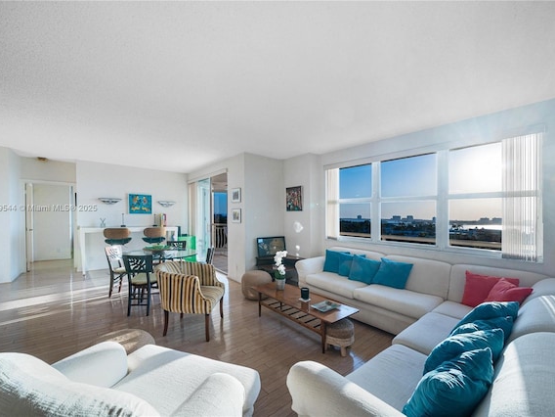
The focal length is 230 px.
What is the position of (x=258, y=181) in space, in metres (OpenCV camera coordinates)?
(-0.40, -0.59, 4.96)

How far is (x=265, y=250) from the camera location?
4925 mm

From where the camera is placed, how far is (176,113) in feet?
9.55

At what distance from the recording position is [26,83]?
2295 millimetres

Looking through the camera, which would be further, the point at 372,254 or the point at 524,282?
the point at 372,254

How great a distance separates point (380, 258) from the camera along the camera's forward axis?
3.58 m

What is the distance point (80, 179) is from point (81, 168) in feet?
0.87

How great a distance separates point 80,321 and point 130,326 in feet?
2.54

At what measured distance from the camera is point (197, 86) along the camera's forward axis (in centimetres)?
229

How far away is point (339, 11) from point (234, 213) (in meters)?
4.13

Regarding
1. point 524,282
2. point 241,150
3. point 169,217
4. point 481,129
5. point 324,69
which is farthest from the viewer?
point 169,217

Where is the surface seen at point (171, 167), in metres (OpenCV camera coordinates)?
(-2.94, -1.14, 6.47)

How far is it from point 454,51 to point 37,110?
176 inches

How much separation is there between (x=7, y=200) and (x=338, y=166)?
677cm

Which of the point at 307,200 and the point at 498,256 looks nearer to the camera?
the point at 498,256

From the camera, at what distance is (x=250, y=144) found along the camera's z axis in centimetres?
422

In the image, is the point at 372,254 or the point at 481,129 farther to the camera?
the point at 372,254

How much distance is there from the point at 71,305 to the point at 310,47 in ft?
16.1

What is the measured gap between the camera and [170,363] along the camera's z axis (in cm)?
153

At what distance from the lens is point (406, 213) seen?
3662 mm

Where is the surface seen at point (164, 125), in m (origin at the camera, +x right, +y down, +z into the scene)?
(-1.62, -1.20, 3.36)

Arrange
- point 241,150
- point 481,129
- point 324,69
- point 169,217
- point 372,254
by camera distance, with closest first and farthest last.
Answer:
point 324,69 → point 481,129 → point 372,254 → point 241,150 → point 169,217

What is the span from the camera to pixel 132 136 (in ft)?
12.6
